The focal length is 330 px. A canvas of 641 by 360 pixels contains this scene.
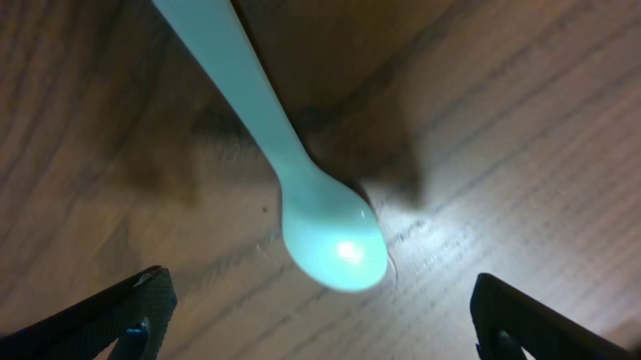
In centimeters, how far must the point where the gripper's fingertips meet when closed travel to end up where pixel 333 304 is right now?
4.3

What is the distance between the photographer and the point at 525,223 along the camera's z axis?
0.12 metres

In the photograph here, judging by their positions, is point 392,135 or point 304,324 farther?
point 304,324

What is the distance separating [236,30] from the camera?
3.82 inches

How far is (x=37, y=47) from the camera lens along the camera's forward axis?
0.326 ft

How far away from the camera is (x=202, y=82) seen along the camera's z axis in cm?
10.3

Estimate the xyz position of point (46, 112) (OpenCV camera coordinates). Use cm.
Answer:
(-9.0, -2.2, 10.7)

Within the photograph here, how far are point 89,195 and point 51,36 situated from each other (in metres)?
0.05

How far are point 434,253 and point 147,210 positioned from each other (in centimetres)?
10.9

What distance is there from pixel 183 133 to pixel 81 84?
35mm

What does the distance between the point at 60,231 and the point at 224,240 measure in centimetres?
6.3

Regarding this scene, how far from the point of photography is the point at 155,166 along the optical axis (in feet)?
0.37

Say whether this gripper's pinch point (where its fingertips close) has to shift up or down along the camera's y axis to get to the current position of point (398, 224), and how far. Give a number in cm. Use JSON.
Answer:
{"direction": "up", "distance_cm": 1.8}

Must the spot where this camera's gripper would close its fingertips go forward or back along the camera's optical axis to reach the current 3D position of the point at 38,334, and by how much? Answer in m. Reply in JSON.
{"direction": "back", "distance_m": 0.034}

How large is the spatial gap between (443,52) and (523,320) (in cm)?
7.6

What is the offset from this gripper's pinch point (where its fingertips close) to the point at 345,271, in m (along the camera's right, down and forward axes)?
(0.011, 0.001, 0.030)

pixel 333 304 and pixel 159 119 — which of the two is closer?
pixel 159 119

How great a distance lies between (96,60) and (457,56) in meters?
0.11

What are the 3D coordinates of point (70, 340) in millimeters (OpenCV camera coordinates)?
(-46, 30, 60)

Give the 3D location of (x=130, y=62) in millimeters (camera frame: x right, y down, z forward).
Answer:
(-59, -36, 101)

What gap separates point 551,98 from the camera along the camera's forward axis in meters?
0.10

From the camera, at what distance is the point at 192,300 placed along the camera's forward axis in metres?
0.13

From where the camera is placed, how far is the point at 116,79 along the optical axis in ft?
0.34

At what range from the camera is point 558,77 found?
10.1 centimetres

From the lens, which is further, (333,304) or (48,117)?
(333,304)
